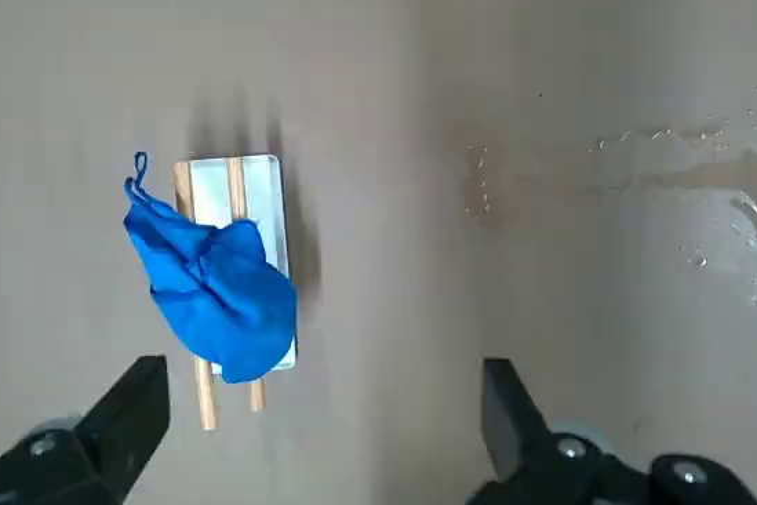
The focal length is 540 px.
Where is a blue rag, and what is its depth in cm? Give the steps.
Pixel: (226, 301)
Edges: (152, 294), (257, 228)
Size in pixels = sqrt((257 - 152)^2 + (294 - 228)^2) = 124 px
Real size ≈ 10.3 cm
Distance = focal length * real size / size in pixels = 540 * 10.3 / 124 = 44.9 cm
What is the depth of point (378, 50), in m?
0.58
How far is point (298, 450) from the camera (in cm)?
61.1
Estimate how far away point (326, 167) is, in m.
0.59
